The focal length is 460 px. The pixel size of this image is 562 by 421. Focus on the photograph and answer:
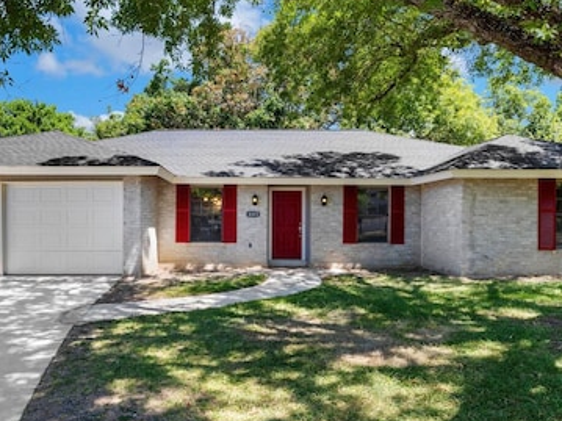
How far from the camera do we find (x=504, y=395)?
165 inches

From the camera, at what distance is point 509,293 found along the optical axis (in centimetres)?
915

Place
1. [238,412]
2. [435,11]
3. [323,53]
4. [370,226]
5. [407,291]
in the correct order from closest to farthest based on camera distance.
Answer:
[238,412]
[435,11]
[407,291]
[323,53]
[370,226]

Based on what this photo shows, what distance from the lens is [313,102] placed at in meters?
12.6

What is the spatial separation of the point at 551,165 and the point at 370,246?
464cm

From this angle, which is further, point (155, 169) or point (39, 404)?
point (155, 169)

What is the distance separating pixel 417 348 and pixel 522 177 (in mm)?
7469

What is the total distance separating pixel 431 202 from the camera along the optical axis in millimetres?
12872

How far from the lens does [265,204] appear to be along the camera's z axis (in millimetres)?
12950

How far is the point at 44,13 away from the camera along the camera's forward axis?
240 inches

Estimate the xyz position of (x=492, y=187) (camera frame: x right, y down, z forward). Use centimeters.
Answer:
(499, -54, 1157)

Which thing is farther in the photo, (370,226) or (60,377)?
(370,226)

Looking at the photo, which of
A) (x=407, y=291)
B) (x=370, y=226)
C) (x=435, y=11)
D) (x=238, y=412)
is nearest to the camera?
(x=238, y=412)

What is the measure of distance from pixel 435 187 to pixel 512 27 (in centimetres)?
690

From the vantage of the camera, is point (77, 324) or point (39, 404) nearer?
point (39, 404)

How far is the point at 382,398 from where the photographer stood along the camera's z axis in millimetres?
4066

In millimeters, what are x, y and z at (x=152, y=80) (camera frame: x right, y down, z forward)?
(-2997, -2987, 10429)

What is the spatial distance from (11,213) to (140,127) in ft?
63.9

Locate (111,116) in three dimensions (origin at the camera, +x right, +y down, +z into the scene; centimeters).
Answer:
(-1275, -700, 3343)

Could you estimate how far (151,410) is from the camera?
3689 millimetres

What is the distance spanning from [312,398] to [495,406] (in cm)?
150

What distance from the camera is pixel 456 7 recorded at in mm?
6034

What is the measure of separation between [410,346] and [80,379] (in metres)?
3.74
